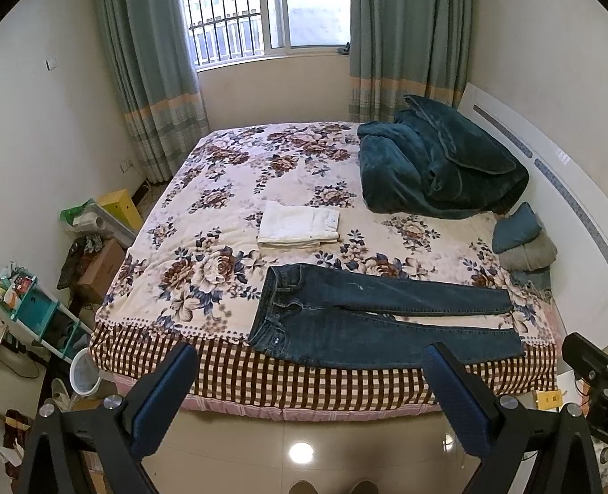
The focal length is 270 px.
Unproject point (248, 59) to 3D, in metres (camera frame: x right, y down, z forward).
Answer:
(-0.408, -1.380, 1.599)

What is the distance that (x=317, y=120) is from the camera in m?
1.923

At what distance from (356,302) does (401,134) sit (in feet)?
2.637

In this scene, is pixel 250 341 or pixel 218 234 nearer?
pixel 250 341

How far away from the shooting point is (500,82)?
40.89 inches

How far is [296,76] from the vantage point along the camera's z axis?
166.8cm

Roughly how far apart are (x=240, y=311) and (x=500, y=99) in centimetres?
171.3

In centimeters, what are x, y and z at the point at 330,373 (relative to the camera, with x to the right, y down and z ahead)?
(6.4, 31.1, 61.4)

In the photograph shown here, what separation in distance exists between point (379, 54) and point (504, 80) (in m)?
0.829

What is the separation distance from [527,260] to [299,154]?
1186 millimetres

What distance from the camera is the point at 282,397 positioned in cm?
61.3

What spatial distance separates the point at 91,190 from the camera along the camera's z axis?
1.498 m

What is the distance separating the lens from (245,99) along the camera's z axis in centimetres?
179.7

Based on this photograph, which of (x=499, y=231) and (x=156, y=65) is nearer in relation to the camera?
(x=499, y=231)

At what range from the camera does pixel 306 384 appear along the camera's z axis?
0.614 meters

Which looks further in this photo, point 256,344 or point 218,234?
point 218,234

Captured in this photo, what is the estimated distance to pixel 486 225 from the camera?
3.115 feet
